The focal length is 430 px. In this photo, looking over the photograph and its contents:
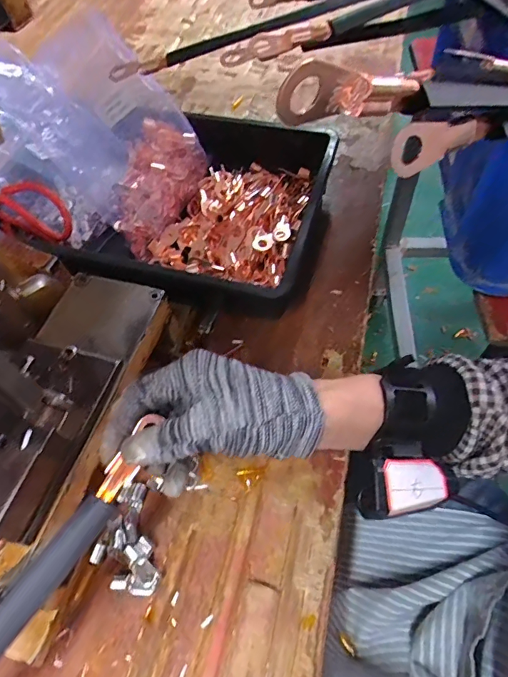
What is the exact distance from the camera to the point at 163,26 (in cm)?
74.4

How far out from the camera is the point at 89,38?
442mm

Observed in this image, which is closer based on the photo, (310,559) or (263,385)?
(263,385)

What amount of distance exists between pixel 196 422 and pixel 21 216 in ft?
1.196

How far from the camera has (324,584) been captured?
31.4 cm

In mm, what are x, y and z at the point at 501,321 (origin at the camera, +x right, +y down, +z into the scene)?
(243, -16, 423)

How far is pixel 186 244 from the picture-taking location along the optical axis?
0.486 meters

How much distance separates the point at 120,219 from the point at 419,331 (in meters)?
0.932

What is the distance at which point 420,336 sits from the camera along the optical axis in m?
1.182

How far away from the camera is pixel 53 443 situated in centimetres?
27.0

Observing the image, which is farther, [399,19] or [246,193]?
[246,193]

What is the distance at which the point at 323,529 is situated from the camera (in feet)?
1.096

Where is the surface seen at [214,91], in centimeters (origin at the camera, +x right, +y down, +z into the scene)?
(-6.1, -37.9, 66.3)

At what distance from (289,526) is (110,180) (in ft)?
1.368

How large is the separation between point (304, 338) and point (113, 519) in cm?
23.5

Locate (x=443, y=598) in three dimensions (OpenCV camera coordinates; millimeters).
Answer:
(189, 260, 431)

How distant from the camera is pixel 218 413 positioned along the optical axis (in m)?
0.238

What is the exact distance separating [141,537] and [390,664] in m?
0.315

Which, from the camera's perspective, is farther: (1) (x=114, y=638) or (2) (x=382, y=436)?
(1) (x=114, y=638)

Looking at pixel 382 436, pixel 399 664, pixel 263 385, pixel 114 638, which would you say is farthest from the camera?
pixel 399 664

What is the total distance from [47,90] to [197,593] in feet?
1.586

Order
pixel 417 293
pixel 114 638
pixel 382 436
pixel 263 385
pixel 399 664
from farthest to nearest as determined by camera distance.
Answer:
1. pixel 417 293
2. pixel 399 664
3. pixel 114 638
4. pixel 382 436
5. pixel 263 385

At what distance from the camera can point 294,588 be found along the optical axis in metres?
0.317
